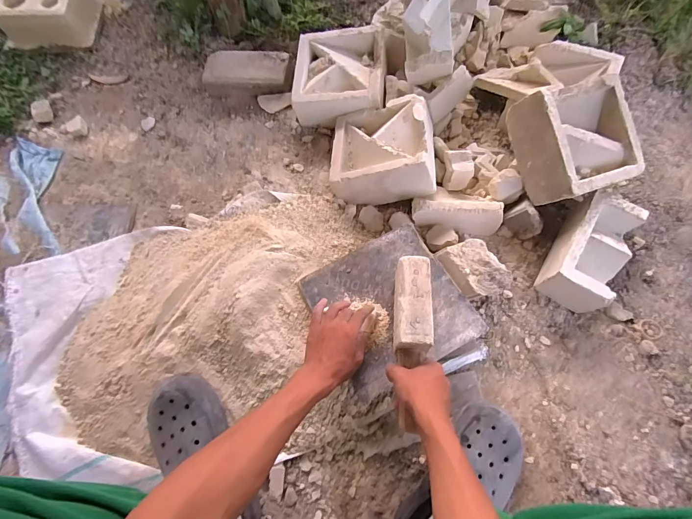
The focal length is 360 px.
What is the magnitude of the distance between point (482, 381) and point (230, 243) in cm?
54.0

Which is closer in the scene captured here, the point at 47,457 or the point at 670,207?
the point at 47,457

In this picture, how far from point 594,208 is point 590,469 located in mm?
442

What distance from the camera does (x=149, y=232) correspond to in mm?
786

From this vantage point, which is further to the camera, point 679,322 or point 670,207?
point 670,207

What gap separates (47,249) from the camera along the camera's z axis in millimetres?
760

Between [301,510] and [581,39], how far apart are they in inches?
47.09

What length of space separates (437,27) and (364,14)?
1.141 feet

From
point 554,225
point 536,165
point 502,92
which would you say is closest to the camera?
point 536,165

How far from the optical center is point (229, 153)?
2.818 ft

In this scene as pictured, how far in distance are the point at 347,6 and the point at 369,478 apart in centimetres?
117.0

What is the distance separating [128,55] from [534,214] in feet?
3.785

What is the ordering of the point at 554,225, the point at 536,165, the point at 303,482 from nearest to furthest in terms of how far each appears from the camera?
the point at 303,482 → the point at 536,165 → the point at 554,225

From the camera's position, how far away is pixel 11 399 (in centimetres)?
64.1

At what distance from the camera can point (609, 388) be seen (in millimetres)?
634

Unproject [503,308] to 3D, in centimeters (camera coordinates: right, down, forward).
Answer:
(30.4, 9.5, 69.9)

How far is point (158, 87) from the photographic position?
0.967 meters

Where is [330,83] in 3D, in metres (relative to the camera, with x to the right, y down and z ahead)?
(-0.035, -0.396, 0.812)

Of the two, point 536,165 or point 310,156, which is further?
point 310,156

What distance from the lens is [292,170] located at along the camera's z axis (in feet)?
2.705

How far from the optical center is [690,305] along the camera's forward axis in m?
0.670

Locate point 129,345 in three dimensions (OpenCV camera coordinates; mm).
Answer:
(-391, 156, 650)

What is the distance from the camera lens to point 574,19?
889 millimetres
